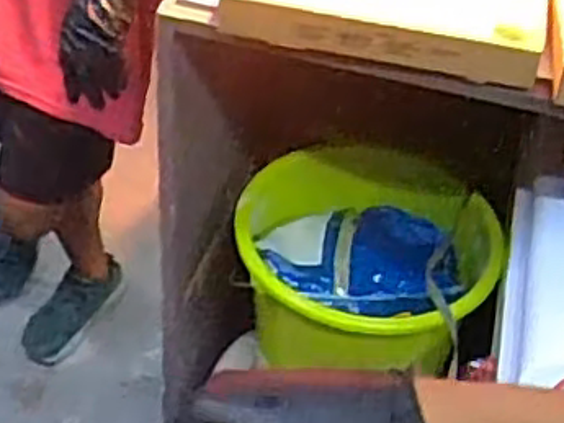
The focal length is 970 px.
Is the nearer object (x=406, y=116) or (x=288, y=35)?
(x=288, y=35)

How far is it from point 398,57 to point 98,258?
1.273 m

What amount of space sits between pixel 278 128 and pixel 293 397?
892mm

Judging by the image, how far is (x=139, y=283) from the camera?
2.070 m

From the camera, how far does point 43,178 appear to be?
185.9cm

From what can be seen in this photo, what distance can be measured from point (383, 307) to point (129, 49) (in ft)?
1.372

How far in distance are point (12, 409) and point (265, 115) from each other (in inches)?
36.87

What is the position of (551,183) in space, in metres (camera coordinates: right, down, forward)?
(0.317, -0.033, 1.125)

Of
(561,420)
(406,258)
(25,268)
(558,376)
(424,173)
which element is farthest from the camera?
(25,268)

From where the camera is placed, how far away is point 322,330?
45.55 inches

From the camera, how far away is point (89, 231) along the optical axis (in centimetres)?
195.1

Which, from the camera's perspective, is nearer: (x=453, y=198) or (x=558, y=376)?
(x=558, y=376)

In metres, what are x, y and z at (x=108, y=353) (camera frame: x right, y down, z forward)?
(-0.345, 0.284, 1.991)

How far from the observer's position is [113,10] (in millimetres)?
1060

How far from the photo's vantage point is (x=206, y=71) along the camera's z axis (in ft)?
3.607

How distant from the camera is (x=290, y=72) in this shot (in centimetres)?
117.2

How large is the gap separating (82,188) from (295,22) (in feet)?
3.476

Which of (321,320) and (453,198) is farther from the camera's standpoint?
(453,198)

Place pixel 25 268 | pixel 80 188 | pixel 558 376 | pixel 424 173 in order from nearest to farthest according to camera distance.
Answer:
1. pixel 558 376
2. pixel 424 173
3. pixel 80 188
4. pixel 25 268

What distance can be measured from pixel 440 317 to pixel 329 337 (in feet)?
0.439

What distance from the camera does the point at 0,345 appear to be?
1.981 meters

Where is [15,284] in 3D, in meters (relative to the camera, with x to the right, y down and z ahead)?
(-0.567, 0.157, 2.140)

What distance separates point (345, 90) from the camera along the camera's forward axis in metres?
1.246
